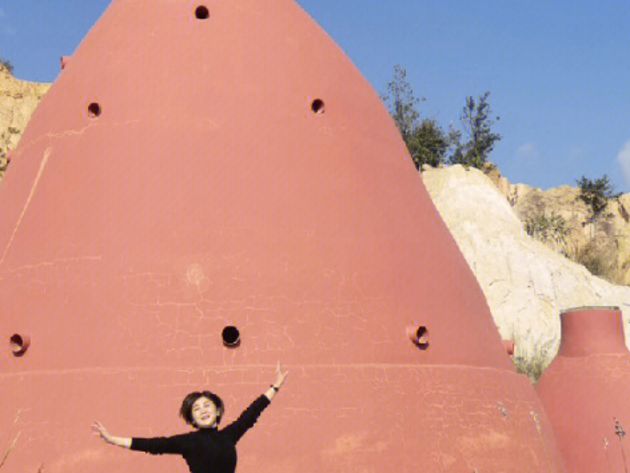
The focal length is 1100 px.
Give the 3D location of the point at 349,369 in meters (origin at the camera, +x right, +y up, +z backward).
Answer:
(0.28, -1.13, -9.63)

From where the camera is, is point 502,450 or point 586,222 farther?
point 586,222

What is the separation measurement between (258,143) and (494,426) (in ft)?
11.0

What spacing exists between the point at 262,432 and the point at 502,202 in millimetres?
29087

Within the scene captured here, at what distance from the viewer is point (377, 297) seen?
398 inches

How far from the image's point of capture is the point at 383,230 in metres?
10.6

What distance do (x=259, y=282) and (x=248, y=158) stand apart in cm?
128

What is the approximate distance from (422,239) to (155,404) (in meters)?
3.29

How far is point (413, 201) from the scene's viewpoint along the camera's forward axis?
11279 mm

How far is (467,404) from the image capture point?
33.2ft

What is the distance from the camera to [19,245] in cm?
1026

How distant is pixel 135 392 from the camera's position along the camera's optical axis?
30.1 ft

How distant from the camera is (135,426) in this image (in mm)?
9035

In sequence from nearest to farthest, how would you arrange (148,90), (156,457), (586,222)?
1. (156,457)
2. (148,90)
3. (586,222)

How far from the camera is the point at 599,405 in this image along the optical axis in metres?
14.4

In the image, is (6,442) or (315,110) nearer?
(6,442)

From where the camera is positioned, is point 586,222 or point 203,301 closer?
point 203,301

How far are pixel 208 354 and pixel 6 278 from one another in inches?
86.3

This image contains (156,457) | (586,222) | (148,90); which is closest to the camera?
(156,457)

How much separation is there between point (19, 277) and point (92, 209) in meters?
0.92

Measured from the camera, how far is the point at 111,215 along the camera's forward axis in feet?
32.9

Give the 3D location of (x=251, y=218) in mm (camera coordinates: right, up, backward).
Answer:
(-581, 165, -10055)

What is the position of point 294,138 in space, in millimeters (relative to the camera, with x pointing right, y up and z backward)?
(-200, 946, -10595)
